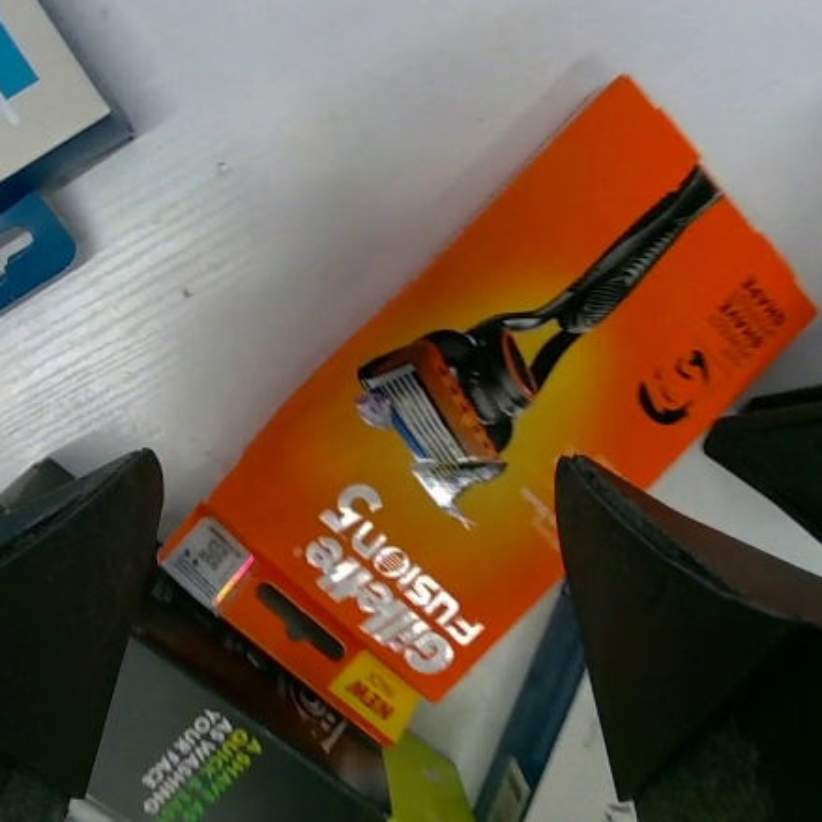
Does the ray from the fingers go within 4 centimetres of the orange pack at (375,542)?
nope
Along the tool's pointing axis, how far past the tip is the orange pack at (375,542)? Tell me briefly.
Looks like 2 centimetres.
